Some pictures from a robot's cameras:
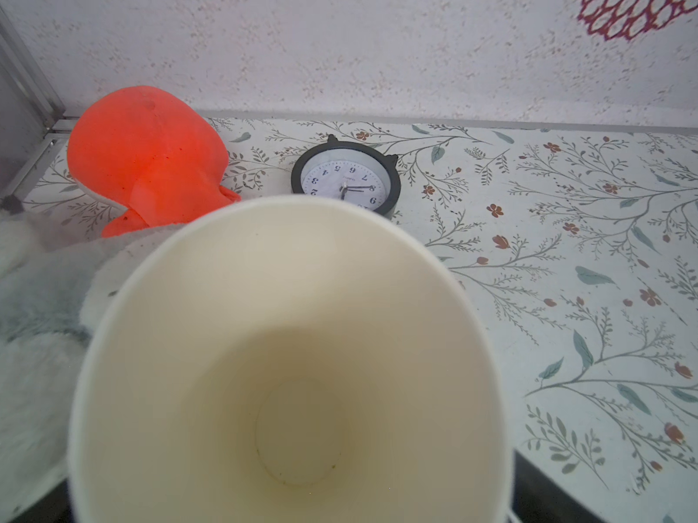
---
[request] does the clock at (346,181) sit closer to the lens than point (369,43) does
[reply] Yes.
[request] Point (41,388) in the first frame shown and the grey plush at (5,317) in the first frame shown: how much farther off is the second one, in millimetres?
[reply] 22
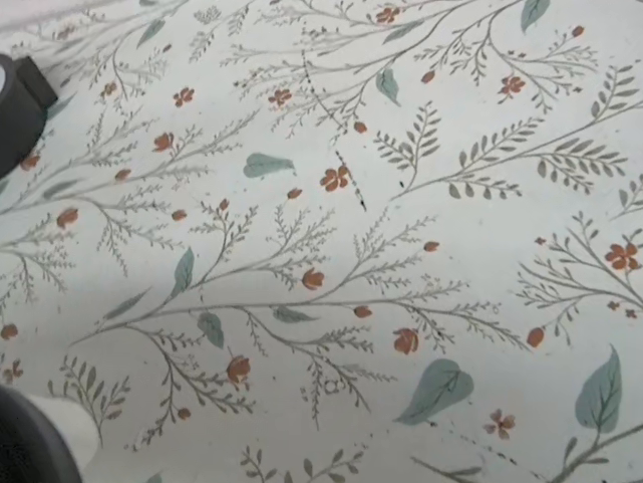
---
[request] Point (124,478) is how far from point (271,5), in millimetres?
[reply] 323
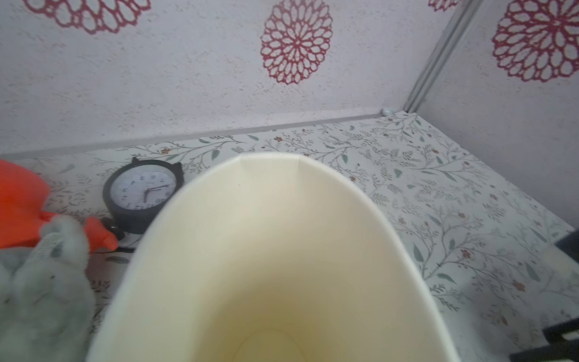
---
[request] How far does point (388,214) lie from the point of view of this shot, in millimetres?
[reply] 410
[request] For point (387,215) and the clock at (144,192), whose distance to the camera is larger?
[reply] point (387,215)
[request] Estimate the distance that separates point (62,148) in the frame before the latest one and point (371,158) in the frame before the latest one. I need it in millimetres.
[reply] 227
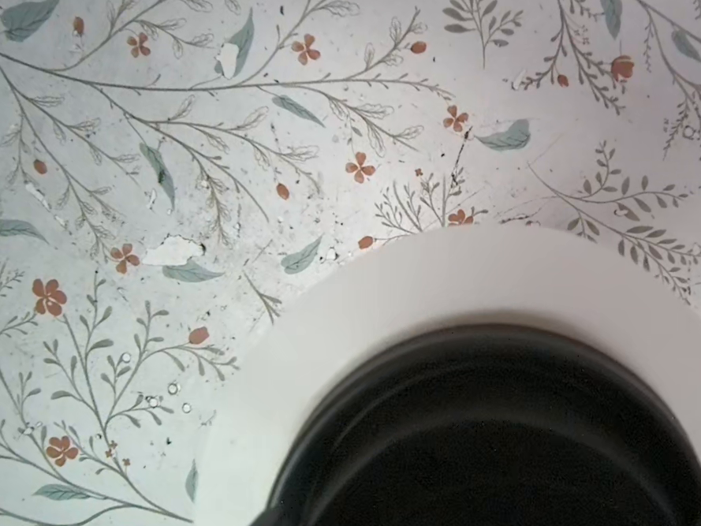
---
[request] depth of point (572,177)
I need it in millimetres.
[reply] 253
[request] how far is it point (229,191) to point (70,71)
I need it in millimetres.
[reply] 102
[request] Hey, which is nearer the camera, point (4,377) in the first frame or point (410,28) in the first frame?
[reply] point (4,377) in the first frame
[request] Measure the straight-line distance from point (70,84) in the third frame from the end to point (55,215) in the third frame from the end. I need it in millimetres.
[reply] 130
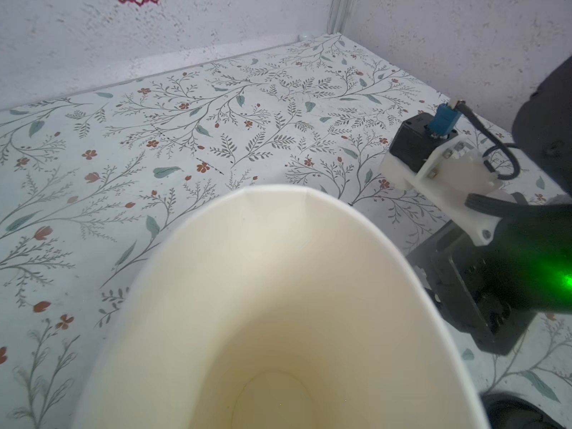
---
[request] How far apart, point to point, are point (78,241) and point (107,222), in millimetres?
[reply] 28
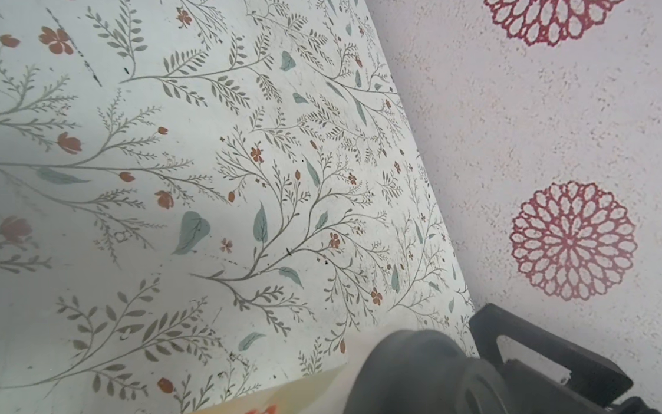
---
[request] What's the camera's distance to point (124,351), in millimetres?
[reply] 214
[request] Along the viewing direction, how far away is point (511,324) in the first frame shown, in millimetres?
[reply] 256
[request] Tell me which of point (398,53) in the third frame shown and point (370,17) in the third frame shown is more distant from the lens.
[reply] point (398,53) in the third frame shown
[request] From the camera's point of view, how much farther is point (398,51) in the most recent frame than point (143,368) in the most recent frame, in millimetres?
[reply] 487
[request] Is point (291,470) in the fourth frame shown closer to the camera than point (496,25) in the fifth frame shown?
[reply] Yes.
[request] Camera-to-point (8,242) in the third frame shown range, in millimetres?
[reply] 212
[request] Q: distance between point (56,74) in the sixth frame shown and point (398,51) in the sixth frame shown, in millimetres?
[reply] 572
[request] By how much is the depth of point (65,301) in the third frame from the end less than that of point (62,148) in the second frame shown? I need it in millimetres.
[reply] 121
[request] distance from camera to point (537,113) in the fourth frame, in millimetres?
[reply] 256
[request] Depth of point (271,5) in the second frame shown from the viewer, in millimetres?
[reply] 488
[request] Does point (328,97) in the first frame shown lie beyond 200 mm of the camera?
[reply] Yes.
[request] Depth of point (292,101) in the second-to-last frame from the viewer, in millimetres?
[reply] 400
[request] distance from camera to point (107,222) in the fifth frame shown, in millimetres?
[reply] 245
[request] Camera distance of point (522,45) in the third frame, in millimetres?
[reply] 553
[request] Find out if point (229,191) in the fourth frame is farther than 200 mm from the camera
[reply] Yes.
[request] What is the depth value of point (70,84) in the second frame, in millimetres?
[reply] 500
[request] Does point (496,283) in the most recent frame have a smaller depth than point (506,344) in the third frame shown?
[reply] No.
